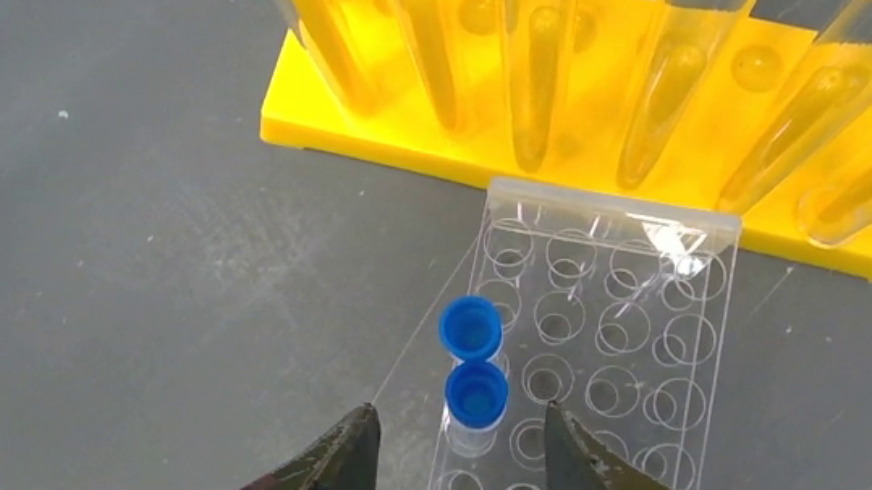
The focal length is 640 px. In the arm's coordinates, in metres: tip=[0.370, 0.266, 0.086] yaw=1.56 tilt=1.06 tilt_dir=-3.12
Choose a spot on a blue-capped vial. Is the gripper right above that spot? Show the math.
Blue-capped vial: at (474, 387)
Where the gripper would land: (461, 422)
Offset right in the image ~ 0.004 m
Offset up in the image ~ 0.006 m
Image right, in the arm's axes = (cos(yaw), sin(yaw)) = (cos(1.56), sin(1.56)) = (0.011, 1.000)
Image up, in the arm's axes = (-sin(yaw), cos(yaw)) = (-1.000, 0.011)
Move = offset right * image right + offset up * image up = 0.004 * (0.011, 1.000) + 0.006 * (-1.000, 0.011) = (-0.006, 0.004) m
Goal = tip + move = (0.370, 0.266) + (-0.006, 0.004) = (0.364, 0.270) m
Length of the move = sqrt((-0.006)**2 + 0.004**2) = 0.007 m
Lined up (within 0.02 m)? 0.007 < 0.02, so yes
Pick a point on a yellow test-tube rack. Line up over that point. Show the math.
Yellow test-tube rack: at (503, 49)
Where the gripper would land: (461, 422)
Offset right in the image ~ 0.010 m
Offset up in the image ~ 0.094 m
Image right, in the arm's axes = (cos(yaw), sin(yaw)) = (cos(1.56), sin(1.56)) = (0.011, 1.000)
Image up, in the arm's axes = (-sin(yaw), cos(yaw)) = (-1.000, 0.011)
Move = offset right * image right + offset up * image up = 0.010 * (0.011, 1.000) + 0.094 * (-1.000, 0.011) = (-0.094, 0.011) m
Goal = tip + move = (0.370, 0.266) + (-0.094, 0.011) = (0.276, 0.277) m
Length of the move = sqrt((-0.094)**2 + 0.011**2) = 0.095 m
Lined up already (within 0.02 m)? 0.095 >= 0.02, so no
